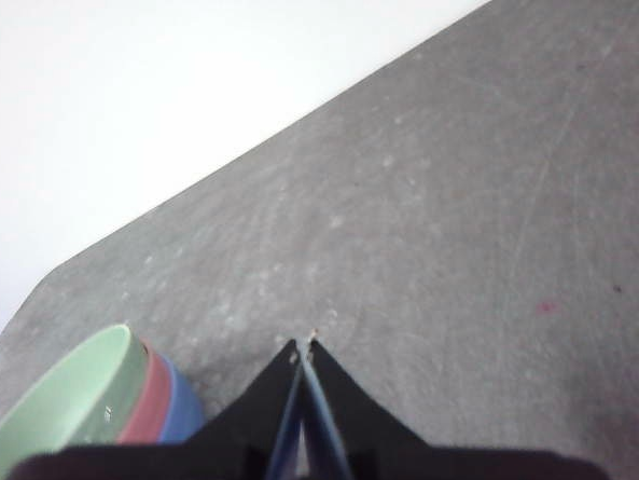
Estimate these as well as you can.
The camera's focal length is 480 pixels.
Operator: If x were measured leftward from the right edge, which of the green bowl at pixel <43, 417> and the image centre would have the higher x, the centre or the object?
Robot: the object
Operator: To bring the blue bowl at pixel <184, 420> to the middle of the view, should the image content be dragged right or left?
Robot: right
